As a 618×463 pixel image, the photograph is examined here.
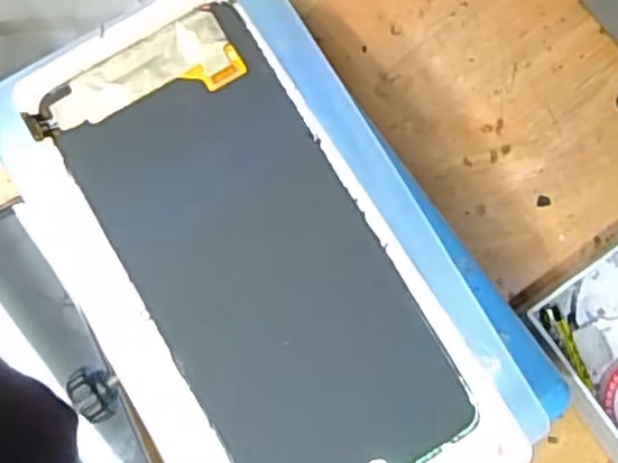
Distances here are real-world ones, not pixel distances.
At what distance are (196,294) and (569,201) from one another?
0.215 meters

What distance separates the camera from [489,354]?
0.770ft

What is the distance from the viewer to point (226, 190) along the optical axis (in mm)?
244

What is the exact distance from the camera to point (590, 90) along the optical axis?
1.245ft

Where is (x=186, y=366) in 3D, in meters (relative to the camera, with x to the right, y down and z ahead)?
(-0.037, 0.041, 0.237)

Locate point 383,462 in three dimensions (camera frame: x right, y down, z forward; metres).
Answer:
(0.022, 0.069, 0.229)

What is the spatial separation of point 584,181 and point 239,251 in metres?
0.212

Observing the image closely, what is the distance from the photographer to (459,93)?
0.383 meters

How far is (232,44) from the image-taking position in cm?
24.9

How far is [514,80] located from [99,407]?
10.07 inches

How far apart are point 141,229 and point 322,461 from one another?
91mm

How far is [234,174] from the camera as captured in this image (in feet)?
0.802

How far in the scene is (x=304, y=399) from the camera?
233 mm

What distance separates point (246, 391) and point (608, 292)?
0.683ft

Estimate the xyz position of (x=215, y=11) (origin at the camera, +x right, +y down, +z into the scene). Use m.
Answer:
(-0.031, -0.073, 0.250)

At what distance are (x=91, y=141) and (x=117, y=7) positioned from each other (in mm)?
972

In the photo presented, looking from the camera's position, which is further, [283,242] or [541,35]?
[541,35]

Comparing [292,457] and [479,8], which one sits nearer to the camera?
[292,457]

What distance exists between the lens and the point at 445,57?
385mm

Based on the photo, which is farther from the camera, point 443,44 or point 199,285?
point 443,44

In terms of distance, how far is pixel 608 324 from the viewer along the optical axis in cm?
35.3
